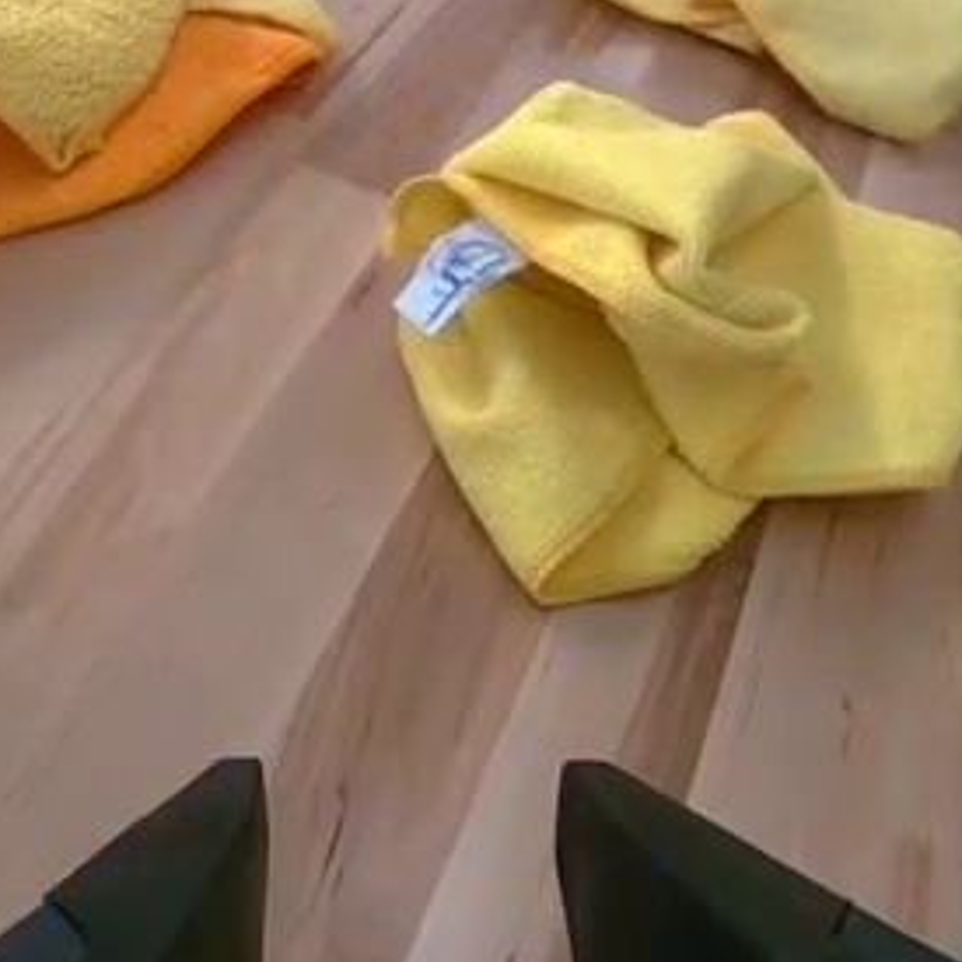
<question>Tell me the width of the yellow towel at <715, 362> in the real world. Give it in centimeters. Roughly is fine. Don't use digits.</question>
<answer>Eleven centimetres.</answer>
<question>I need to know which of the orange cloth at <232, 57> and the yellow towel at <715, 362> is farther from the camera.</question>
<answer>The orange cloth.</answer>
